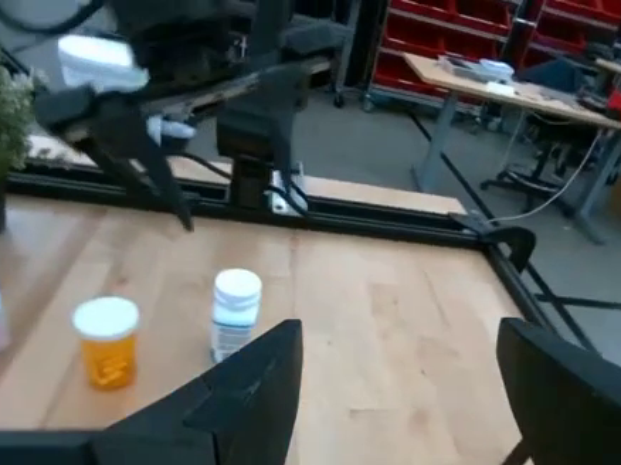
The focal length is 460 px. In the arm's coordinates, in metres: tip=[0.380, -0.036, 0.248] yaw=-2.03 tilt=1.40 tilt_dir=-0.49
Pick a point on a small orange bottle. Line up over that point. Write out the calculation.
Small orange bottle: at (105, 316)
Going straight down, the gripper lands: below the image
Offset right in the image ≈ -0.169 m
Offset up in the image ≈ 0.193 m
Image right, in the arm's axes = (cos(yaw), sin(yaw)) = (cos(-2.03), sin(-2.03)) = (-0.443, -0.896)
Image up, in the arm's axes = (-sin(yaw), cos(yaw)) = (0.896, -0.443)
Move = offset right · image right + offset up · image up = -0.169 · (-0.443, -0.896) + 0.193 · (0.896, -0.443) = (0.248, 0.066) m
New position = tip + move = (0.380, -0.036) + (0.248, 0.066) = (0.628, 0.030) m
Length of the move = √(0.248² + 0.066²) = 0.257 m
Lined up before the move (within 0.02 m)? 0.257 ≥ 0.02, so no
